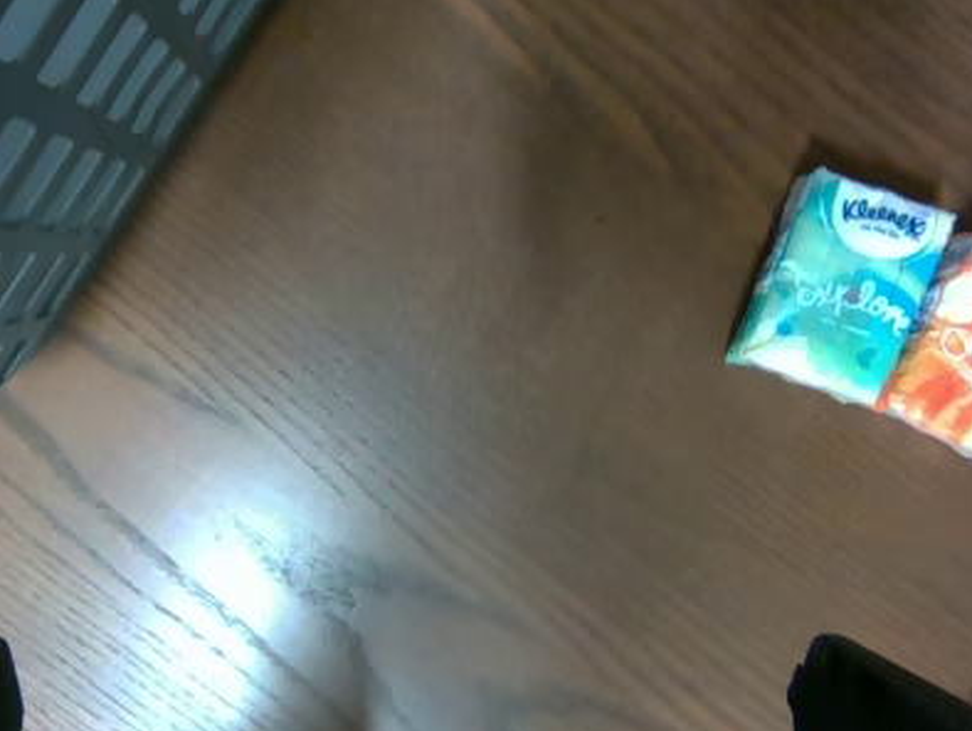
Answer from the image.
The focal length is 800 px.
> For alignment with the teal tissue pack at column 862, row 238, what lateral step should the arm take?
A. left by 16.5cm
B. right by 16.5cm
B
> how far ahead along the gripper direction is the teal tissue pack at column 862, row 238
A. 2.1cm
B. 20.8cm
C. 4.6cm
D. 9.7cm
B
